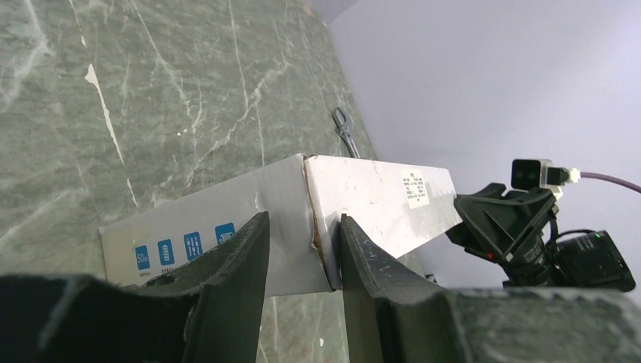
Can you estimate how far the spot at pixel (225, 125) is from the spot at pixel (441, 128)? Report lengths in mm.
531 mm
Is the spot at pixel (441, 128) more remote from the camera than the spot at pixel (229, 174)?
yes
I want to know how far the spot at pixel (225, 125) is from the camera. Report lengths in mm.
416 mm
